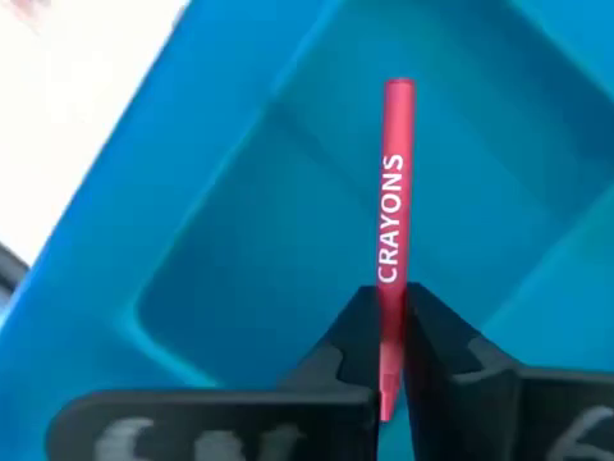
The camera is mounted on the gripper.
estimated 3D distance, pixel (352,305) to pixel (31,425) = 9 cm
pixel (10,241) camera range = 17 cm
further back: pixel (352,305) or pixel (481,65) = Pixel (481,65)
